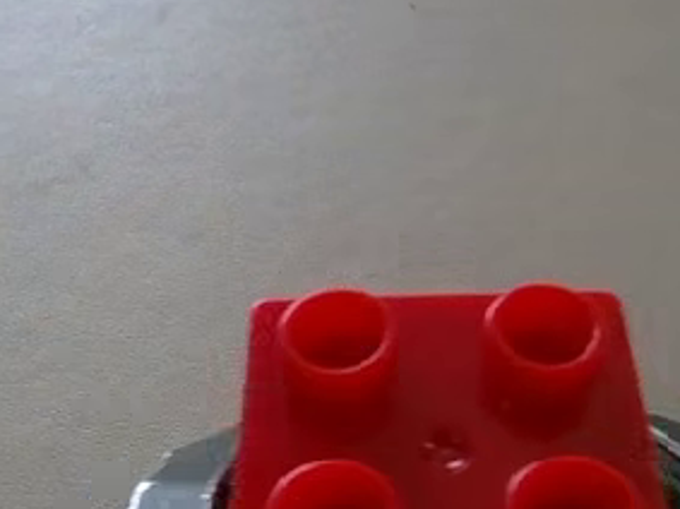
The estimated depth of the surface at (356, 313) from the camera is 7.4 centimetres.
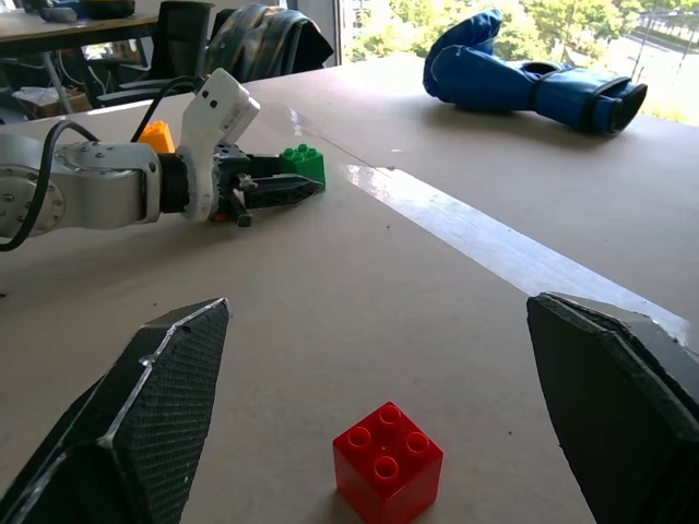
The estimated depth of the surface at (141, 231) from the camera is 36.5 centimetres.
